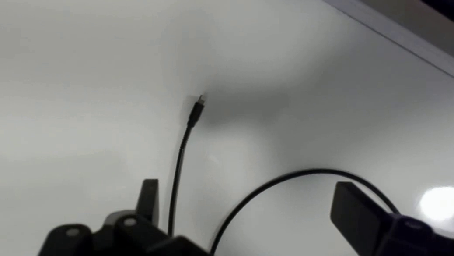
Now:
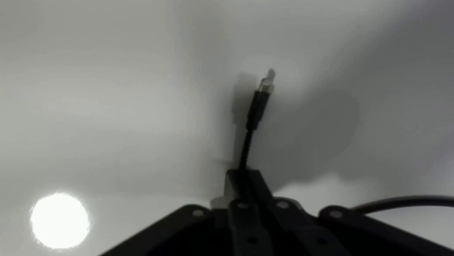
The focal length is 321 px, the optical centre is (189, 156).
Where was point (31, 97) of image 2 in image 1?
[50, 132]
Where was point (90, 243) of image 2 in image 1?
hidden
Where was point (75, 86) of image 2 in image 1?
[82, 121]
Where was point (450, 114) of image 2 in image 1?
[317, 117]
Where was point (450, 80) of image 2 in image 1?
[312, 97]
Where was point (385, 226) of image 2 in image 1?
on the gripper
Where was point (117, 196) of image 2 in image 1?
[114, 196]
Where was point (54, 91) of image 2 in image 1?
[67, 126]
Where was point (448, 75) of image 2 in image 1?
[310, 95]
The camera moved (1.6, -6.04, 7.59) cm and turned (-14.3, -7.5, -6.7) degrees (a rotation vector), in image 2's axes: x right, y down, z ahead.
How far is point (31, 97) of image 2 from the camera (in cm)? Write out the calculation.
Match in image 1: (50, 132)
Lens distortion: small
Corrected for the turn = (50, 132) rotated by (14.3, 7.5, 6.7) degrees = (100, 37)
Disparity in x = 100 - 31 = 69 px
Pixels from centre = 100 - 189 = -89 px
Depth = (focal length · move right - pixels from centre · move ahead) / disparity = (321 · 1.6 - (-89) · 7.59) / 69 = (513.6 - (-675.51)) / 69 = 1189.11 / 69 = 17.2 cm
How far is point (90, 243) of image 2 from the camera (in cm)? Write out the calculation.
Match in image 1: hidden, so can't triangulate
Depth by eye ≈ 19.0 cm
